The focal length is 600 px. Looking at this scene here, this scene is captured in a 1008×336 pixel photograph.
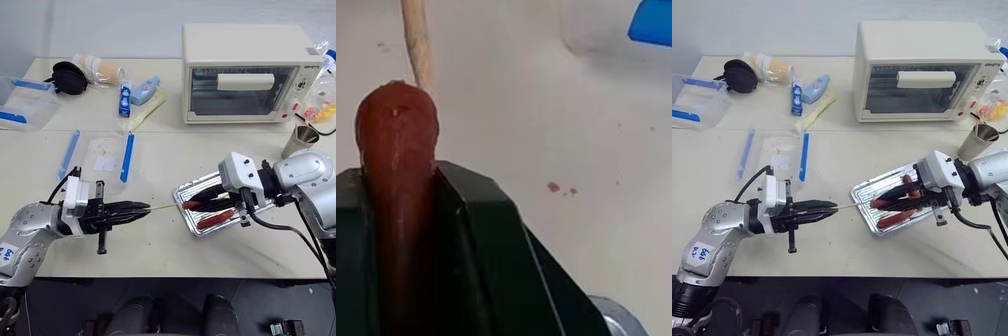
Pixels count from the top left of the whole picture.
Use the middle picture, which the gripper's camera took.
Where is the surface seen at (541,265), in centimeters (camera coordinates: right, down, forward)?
(0.4, 1.1, 7.3)

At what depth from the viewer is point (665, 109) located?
0.280 meters

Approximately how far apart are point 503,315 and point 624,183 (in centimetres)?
19.3

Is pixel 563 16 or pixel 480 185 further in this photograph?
pixel 563 16

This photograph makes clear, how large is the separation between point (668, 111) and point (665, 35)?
0.121ft

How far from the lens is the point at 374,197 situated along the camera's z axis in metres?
0.084

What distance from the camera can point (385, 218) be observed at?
8.3 centimetres

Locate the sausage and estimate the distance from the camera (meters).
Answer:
(395,126), 0.085 meters

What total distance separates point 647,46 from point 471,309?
222 mm

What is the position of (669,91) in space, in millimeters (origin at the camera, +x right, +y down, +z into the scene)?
(72, -35, 287)

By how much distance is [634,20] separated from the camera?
10.03 inches

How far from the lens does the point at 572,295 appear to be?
0.236 feet

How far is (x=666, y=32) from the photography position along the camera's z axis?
0.841 feet

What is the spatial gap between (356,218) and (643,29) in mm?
206

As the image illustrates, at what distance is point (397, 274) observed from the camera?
0.262 ft

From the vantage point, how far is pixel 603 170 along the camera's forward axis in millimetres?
252

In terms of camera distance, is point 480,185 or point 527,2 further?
point 527,2
